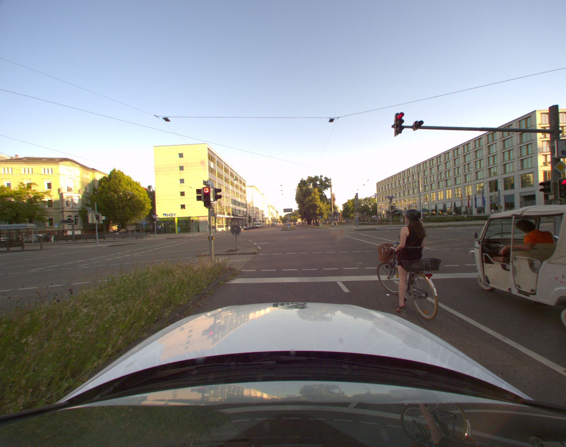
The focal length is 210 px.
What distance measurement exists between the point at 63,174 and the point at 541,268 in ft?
223

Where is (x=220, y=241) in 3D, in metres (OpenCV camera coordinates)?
(-6.27, 1.81, 20.07)

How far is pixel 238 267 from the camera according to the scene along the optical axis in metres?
7.47

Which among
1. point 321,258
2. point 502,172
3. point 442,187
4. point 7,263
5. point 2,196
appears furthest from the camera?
point 442,187

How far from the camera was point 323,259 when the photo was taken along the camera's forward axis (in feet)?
29.0

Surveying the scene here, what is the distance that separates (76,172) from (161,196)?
16966mm

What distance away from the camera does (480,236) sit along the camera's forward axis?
458 centimetres

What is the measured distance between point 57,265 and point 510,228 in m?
18.3

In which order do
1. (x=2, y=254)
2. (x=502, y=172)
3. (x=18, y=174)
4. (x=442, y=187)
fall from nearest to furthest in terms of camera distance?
(x=2, y=254)
(x=18, y=174)
(x=502, y=172)
(x=442, y=187)

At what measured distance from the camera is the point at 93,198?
146ft

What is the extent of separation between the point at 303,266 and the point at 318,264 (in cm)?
70

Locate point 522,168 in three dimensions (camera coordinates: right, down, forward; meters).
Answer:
(53.68, -12.09, 48.25)

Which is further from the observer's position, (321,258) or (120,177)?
(120,177)

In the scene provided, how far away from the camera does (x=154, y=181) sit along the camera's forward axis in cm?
5484

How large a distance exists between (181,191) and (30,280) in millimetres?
51077

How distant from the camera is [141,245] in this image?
793 inches

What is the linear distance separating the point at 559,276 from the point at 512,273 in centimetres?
70

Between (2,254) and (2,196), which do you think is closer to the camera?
(2,254)

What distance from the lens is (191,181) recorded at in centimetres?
5448

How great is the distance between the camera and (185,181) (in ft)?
179

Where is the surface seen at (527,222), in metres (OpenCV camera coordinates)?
(4.33, 0.00, 3.80)

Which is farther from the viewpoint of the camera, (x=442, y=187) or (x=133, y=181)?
(x=442, y=187)

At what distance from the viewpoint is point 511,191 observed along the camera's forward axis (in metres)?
50.5
